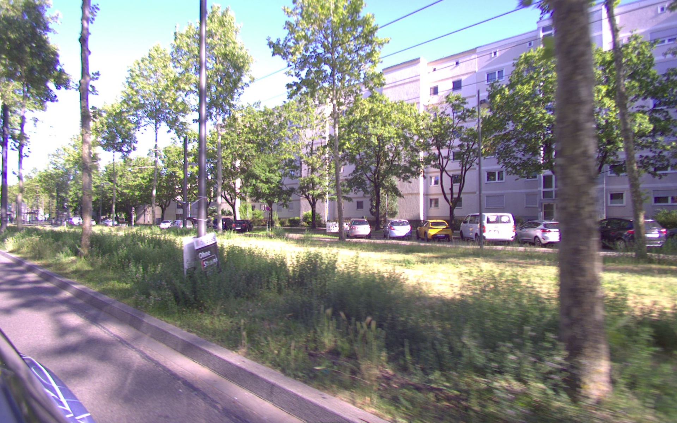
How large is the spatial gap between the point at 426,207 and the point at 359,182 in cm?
1395

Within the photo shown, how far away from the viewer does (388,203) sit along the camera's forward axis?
41.7m

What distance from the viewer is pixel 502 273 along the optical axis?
7.93m

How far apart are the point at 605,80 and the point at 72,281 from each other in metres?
9.31

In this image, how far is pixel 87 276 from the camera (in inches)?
307

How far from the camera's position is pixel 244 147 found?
39268 mm

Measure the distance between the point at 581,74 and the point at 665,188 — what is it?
39.1 meters

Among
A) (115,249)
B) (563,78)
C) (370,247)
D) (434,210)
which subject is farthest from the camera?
(434,210)

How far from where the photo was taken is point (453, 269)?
8.58m

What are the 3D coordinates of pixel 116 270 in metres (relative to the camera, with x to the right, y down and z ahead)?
(-5.09, 1.38, 8.25)

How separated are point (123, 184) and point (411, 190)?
65.2 m

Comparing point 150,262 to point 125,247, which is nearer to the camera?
point 150,262

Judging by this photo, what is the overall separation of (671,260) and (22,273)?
17646 millimetres

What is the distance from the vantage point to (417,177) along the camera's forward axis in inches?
1383

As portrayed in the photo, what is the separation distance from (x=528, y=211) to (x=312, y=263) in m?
34.4

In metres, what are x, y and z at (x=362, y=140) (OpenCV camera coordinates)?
(3.03, -7.04, 36.36)

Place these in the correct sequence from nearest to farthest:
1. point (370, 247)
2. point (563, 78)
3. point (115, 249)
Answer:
1. point (563, 78)
2. point (115, 249)
3. point (370, 247)

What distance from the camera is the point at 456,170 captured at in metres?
42.0

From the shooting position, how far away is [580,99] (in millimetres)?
2354

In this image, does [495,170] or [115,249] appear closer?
[115,249]

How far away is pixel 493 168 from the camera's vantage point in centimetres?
3931

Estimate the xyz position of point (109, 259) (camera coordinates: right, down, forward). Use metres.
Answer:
(-5.37, 1.15, 8.44)

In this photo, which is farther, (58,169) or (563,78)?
(58,169)
